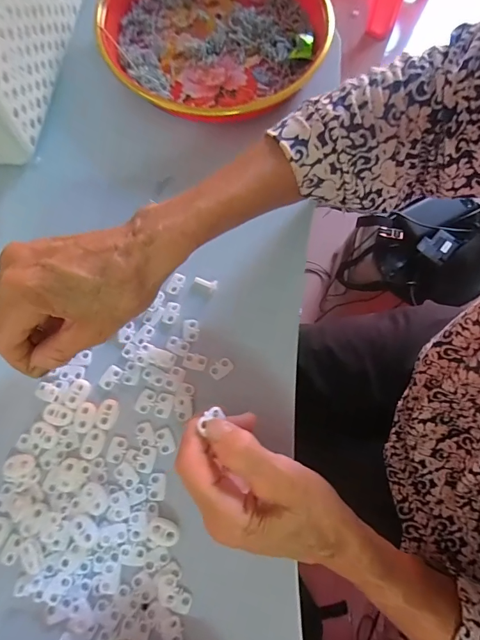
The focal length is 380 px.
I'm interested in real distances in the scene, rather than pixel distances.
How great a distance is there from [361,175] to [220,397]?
0.192 m

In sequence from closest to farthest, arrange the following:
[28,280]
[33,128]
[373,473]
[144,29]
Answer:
[28,280]
[33,128]
[144,29]
[373,473]

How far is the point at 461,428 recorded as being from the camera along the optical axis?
325mm

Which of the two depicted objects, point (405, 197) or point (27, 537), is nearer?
point (27, 537)

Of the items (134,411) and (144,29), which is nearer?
(134,411)

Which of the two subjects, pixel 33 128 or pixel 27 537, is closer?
pixel 27 537

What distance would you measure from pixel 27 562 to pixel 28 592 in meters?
0.018

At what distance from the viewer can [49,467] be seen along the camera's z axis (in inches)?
10.99

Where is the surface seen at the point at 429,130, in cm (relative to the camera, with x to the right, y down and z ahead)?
(12.8, -12.6, 25.7)

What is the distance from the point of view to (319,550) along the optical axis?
0.680ft

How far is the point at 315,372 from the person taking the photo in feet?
1.431

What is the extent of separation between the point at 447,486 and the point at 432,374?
104 millimetres

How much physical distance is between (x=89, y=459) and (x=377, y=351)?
1.048 ft

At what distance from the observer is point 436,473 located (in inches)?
13.52

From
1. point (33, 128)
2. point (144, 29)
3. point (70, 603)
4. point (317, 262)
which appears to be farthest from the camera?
point (317, 262)

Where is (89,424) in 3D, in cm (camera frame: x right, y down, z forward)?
(-11.0, 7.9, 28.5)

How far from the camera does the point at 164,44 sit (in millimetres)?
406

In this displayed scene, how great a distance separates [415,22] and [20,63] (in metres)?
2.066

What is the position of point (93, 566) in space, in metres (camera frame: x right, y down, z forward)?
(-0.098, 0.166, 0.254)

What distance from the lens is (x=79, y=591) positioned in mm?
247

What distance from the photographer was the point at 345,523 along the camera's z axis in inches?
8.53

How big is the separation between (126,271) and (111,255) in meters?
0.012

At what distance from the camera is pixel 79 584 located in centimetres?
24.9
